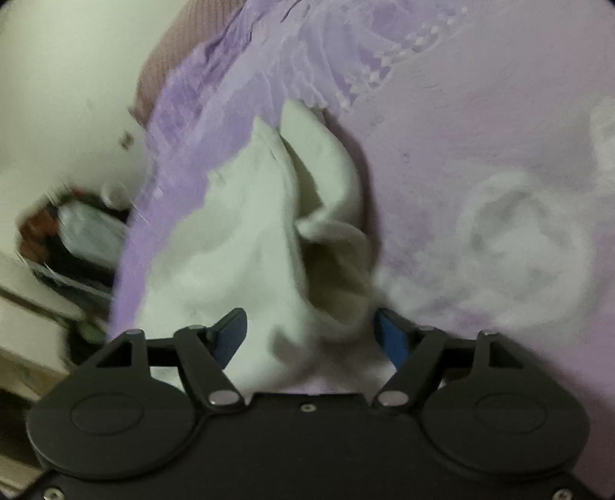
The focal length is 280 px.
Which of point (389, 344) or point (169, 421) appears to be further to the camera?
point (389, 344)

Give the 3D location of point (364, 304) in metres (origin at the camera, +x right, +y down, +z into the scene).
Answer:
(0.027, 0.026, 0.136)

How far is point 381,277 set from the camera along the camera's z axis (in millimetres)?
144

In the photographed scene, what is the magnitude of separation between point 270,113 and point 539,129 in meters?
0.36

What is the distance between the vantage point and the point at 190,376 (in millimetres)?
64

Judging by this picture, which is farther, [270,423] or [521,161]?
[521,161]

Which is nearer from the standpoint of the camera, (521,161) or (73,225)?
(521,161)

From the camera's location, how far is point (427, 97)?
17.3 centimetres

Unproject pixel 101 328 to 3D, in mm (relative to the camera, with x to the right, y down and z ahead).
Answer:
(-1698, 634, 1828)

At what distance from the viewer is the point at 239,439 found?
45 millimetres

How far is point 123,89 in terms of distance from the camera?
65.51 inches

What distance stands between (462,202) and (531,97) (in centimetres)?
8.5

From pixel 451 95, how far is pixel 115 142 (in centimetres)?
275.7

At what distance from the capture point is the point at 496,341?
0.243ft

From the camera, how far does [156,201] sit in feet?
3.17

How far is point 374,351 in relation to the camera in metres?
0.13

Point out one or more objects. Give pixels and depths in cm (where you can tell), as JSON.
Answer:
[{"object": "bedspread", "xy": [481, 135], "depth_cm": 13.2}, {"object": "pale wall", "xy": [69, 77]}]

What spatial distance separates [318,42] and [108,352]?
488mm
